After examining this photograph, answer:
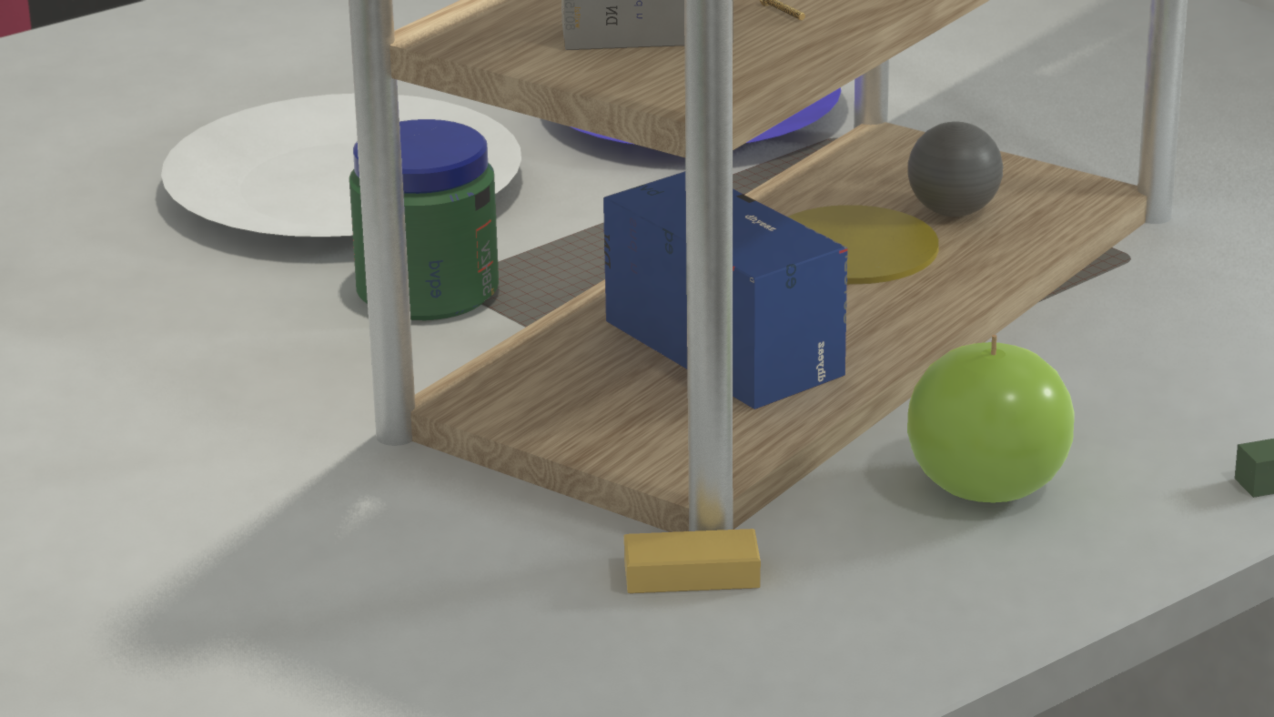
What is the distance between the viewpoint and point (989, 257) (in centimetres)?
173.2

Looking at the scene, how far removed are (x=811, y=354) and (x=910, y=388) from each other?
0.223ft

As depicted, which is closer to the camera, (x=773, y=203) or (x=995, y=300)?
(x=995, y=300)

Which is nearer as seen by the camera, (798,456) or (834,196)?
(798,456)

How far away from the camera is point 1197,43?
2.078 m

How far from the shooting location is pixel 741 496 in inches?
58.71

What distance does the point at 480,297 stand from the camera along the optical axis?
171.2cm

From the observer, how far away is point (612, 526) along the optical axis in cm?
149.9

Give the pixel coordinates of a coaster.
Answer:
(874, 240)

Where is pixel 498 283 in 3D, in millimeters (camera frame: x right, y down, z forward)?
(-81, -44, 1735)

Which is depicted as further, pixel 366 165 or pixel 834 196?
pixel 834 196

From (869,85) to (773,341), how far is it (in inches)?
15.19

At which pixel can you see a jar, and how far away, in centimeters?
(440, 218), 167.5 centimeters

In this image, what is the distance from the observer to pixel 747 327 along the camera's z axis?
5.090ft

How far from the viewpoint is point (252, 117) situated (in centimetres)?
194.0

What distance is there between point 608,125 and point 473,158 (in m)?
0.278

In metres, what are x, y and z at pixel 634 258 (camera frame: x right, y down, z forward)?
(-0.001, -0.054, 1.621)

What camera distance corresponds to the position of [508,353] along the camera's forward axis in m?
1.632

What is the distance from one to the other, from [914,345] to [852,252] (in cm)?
11.5
